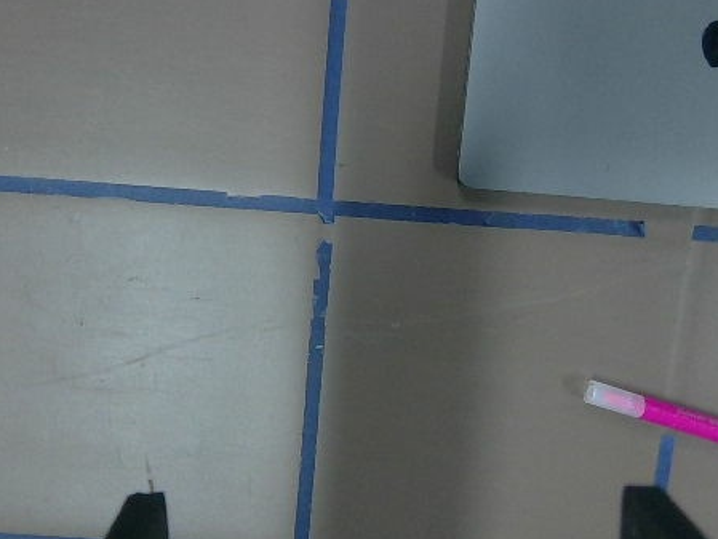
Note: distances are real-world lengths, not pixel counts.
dist the spot at (127, 75) to the spot at (368, 363): 23.9 cm
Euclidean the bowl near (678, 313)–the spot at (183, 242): bowl not visible
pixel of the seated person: can't see any seated person
pen pixel: (680, 418)
the spot at (24, 291) depth from viewpoint: 47.0 cm
